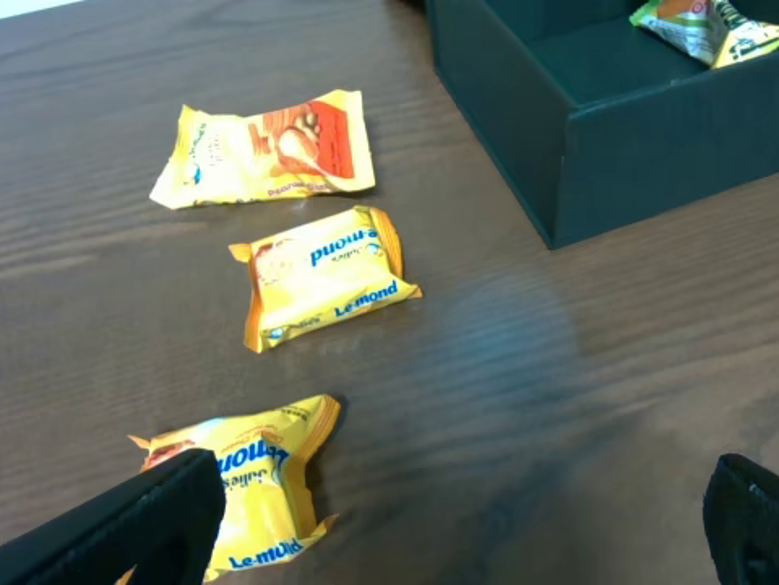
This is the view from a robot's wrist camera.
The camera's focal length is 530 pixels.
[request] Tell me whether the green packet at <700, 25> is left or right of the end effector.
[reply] Right
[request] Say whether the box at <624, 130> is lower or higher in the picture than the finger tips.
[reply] Higher
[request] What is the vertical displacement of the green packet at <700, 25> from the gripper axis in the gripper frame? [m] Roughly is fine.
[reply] 0.08 m up
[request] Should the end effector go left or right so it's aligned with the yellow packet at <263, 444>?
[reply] Left
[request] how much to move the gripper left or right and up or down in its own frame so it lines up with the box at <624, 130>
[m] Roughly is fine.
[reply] 0.07 m right, 0.04 m up
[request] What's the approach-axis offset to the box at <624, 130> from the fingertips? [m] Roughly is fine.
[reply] ~0.15 m
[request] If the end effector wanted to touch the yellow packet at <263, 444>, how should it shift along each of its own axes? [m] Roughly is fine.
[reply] 0.07 m left, 0.06 m down, 0.07 m forward
